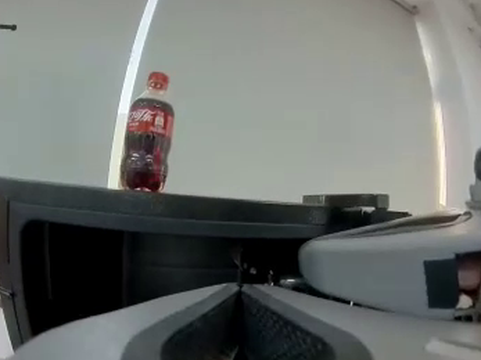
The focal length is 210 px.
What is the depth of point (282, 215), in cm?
19.6
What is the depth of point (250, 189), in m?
0.775
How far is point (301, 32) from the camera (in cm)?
85.2
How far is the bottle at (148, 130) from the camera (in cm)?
26.0
